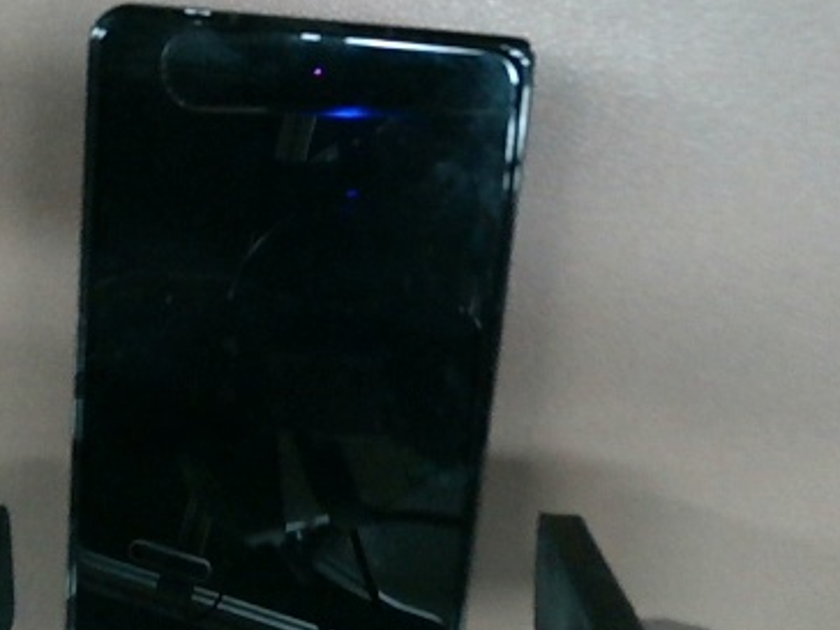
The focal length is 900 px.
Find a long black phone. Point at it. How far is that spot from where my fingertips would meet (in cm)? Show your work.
Where the fingertips would meet: at (281, 531), depth ≈ 16.4 cm
Long black phone: at (289, 296), depth ≈ 13.8 cm
Forward = object depth - fingertip depth = 13.8 - 16.4 = -2.6 cm
Right of the fingertips ≈ 0.3 cm
Down from the fingertips ≈ -4.6 cm
Distance = √(forward² + right² + down²) = √((-2.6)² + 0.3² + (-4.6)²) = 5.3 cm
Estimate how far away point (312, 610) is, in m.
0.147
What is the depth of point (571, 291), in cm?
15.9
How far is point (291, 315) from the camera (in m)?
0.138
